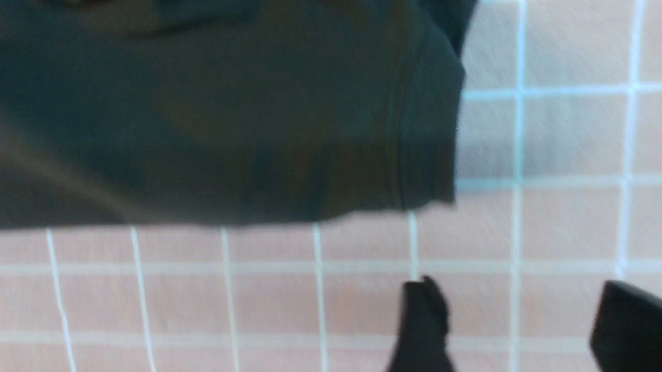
**Question:** What's the distance from my viewpoint to the spot at 400,67? (in metres) Reply in plain English.
**Answer:** The spot at 400,67 appears at a camera distance of 0.205 meters.

**Question:** Need depth of the spot at 565,120 from the camera. (in metres) Reply in plain English.
**Answer:** The spot at 565,120 is at a depth of 0.206 meters.

**Question:** Estimate the camera's range to the spot at 531,213. (in metres) Reply in plain English.
**Answer:** The camera's distance to the spot at 531,213 comes out to 0.215 meters.

**Question:** Find the distance between the spot at 277,119 and the camera. (in metres) Reply in plain English.
**Answer:** From the viewpoint of this photo, the spot at 277,119 is 0.215 meters away.

**Question:** Please report the distance between the lens and the spot at 645,28. (in metres) Reply in plain English.
**Answer:** Seen from the camera, the spot at 645,28 lies at a depth of 0.197 meters.

